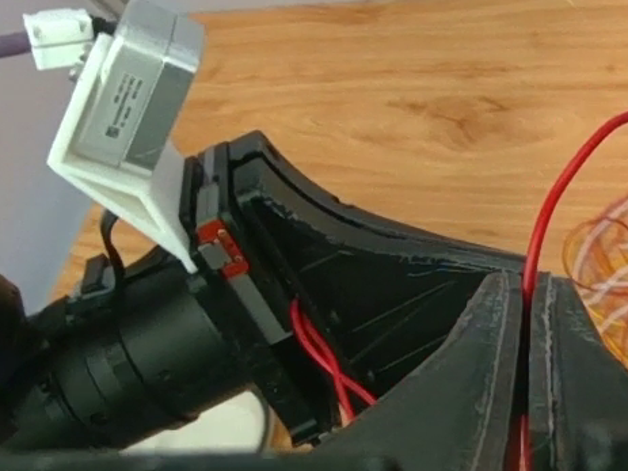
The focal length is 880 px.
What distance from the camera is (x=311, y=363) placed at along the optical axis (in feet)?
1.023

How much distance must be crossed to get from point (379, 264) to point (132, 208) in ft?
0.273

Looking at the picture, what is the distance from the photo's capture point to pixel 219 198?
28.3 cm

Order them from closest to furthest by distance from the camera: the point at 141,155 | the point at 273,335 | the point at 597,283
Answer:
the point at 141,155 < the point at 273,335 < the point at 597,283

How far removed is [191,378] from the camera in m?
0.311

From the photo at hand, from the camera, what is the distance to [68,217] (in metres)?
1.053

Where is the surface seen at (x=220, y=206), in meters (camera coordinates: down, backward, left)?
(-0.009, -0.281, 0.027)

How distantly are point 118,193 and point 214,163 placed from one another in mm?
38

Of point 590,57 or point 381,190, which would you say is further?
point 381,190

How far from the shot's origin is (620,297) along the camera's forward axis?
63.1cm

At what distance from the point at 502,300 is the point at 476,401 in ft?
0.128

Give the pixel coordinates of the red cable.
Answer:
[597, 139]

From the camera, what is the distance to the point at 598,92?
0.721 meters

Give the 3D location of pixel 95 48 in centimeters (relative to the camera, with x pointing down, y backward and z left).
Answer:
(-5.2, -26.1, 5.8)

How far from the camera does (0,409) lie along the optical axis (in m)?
0.304

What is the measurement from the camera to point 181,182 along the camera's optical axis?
11.77 inches

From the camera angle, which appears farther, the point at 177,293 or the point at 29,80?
the point at 29,80

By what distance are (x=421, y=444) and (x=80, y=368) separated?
247 millimetres
